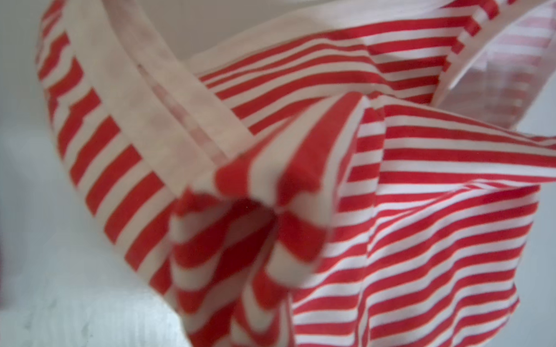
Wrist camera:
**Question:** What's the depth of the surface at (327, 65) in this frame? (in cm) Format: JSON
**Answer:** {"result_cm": 13.1}

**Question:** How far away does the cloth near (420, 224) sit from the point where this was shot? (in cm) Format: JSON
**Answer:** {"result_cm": 16.7}

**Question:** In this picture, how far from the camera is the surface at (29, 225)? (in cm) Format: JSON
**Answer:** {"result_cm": 11.9}

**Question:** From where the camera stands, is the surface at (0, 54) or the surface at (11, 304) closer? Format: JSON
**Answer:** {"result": "surface at (0, 54)"}

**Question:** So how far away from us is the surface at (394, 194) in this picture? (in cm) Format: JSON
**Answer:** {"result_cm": 13.3}

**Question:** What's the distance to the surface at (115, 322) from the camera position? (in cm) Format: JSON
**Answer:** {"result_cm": 14.3}

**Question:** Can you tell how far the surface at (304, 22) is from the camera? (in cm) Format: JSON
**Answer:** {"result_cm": 13.4}

